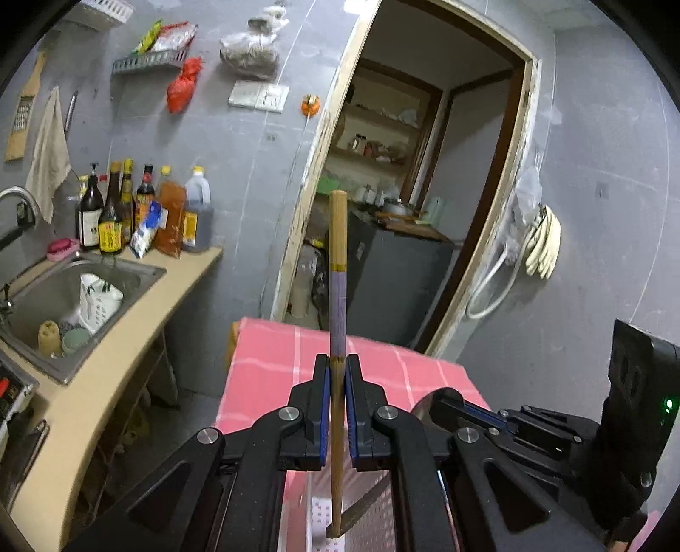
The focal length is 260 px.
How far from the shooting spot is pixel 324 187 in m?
1.813

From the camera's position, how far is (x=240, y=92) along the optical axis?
0.562 meters

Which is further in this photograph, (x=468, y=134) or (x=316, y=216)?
(x=316, y=216)

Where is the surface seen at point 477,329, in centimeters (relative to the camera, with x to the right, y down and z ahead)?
(62.9, 14.9, 103.6)

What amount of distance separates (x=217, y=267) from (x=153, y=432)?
0.779 meters

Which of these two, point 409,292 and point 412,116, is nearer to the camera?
point 409,292

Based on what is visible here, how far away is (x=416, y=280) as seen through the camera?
1.366 m

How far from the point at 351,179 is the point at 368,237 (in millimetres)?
973

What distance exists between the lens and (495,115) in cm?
101.1

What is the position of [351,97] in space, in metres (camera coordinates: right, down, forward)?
(0.122, -1.551, 1.601)

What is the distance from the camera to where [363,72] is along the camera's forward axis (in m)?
1.489

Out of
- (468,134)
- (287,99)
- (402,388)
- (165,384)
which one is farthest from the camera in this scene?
(468,134)

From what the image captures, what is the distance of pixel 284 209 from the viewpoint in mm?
770

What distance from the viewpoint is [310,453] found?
62 millimetres

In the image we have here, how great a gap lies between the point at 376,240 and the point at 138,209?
1.017 meters

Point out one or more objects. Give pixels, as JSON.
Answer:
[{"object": "steel sink", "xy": [106, 276]}, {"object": "white perforated container", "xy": [366, 518]}]

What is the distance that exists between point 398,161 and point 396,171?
0.100 metres

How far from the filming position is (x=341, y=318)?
103 mm
